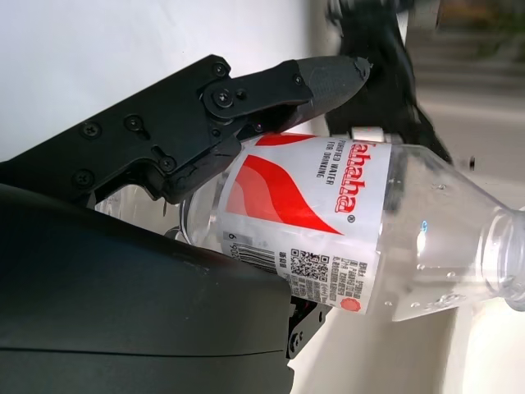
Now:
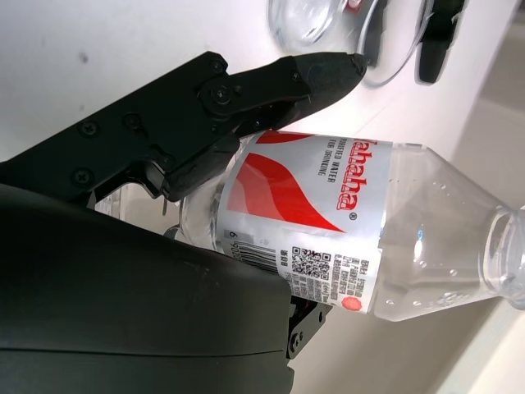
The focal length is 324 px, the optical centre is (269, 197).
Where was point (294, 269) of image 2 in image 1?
moved
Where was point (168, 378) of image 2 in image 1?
on the gripper
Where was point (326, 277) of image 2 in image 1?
moved
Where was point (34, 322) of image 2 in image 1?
on the gripper
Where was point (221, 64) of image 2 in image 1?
on the gripper
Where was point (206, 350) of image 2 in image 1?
on the gripper
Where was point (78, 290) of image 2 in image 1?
on the gripper
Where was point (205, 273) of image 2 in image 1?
on the gripper
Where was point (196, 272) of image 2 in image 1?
on the gripper
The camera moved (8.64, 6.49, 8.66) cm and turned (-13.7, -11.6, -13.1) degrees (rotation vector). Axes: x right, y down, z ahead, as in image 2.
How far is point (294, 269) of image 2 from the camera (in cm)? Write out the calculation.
In image 1: it moved, so can't triangulate
Depth by eye ≈ 9.5 cm
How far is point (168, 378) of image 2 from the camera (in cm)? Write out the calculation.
In image 1: it moves with the camera, so can't triangulate
Depth by eye ≈ 6.1 cm
